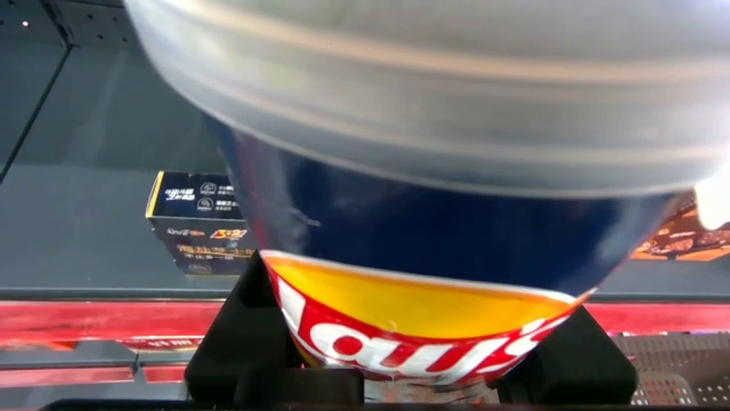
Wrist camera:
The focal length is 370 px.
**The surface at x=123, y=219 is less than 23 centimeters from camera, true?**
no

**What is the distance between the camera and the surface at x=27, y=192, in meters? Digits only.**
0.322

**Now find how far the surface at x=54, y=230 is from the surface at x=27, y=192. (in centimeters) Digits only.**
4.7

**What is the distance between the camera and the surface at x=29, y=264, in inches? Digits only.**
11.6

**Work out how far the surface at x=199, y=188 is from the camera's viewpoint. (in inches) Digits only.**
9.4

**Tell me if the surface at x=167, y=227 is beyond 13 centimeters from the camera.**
yes

